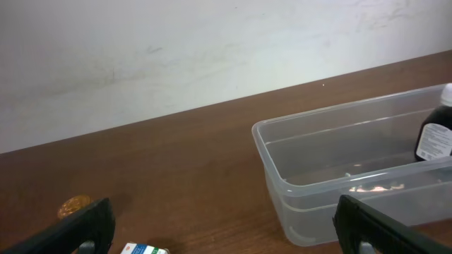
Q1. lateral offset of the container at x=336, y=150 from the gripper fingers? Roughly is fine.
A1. Close to 6in to the right.

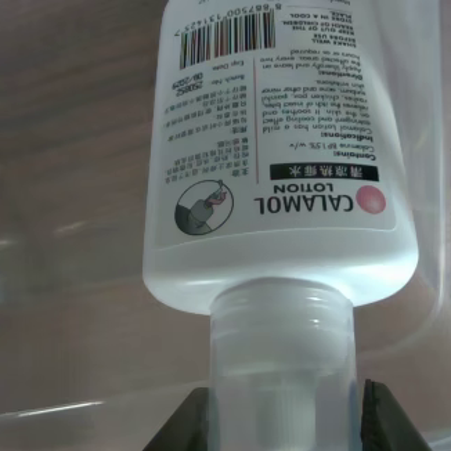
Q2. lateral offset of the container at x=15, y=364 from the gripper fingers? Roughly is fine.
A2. Close to 5in to the left.

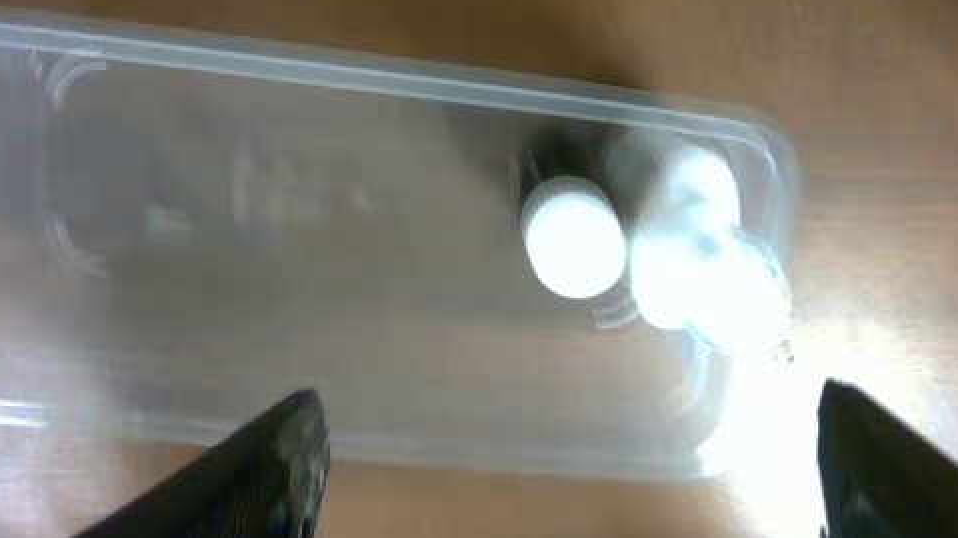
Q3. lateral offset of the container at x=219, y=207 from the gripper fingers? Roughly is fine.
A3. Close to 6in to the left.

